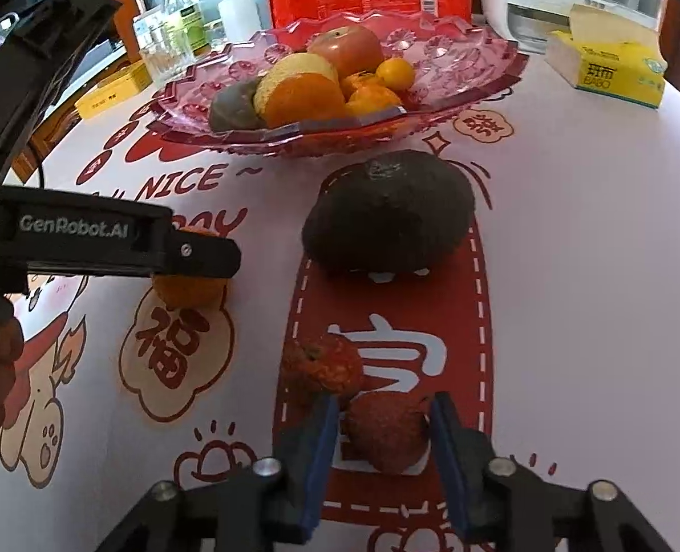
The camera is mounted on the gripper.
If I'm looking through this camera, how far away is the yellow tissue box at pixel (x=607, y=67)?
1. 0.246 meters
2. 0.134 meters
1
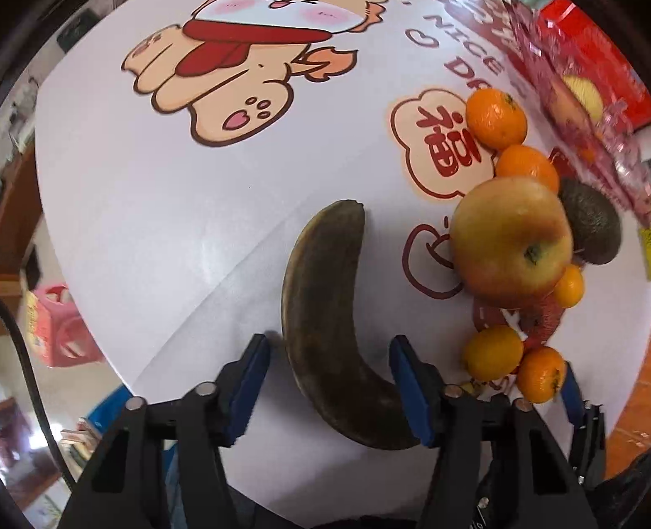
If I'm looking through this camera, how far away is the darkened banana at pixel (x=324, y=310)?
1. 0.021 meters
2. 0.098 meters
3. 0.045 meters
2
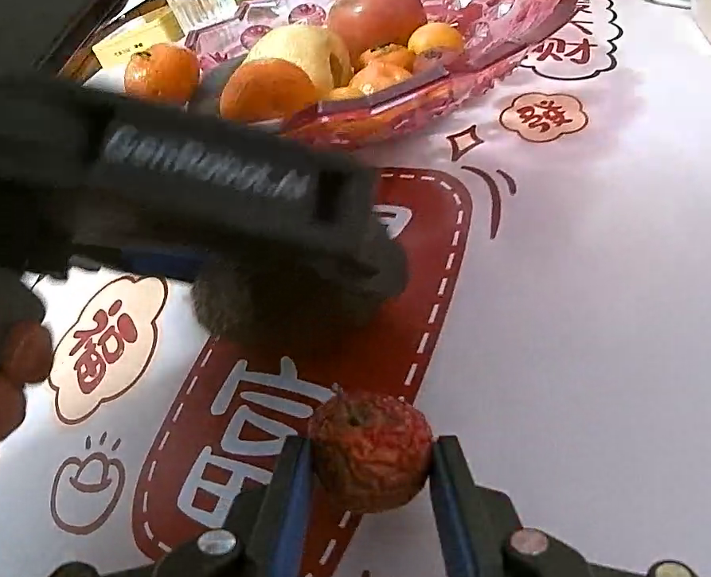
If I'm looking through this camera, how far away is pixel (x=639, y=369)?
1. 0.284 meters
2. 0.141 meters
2
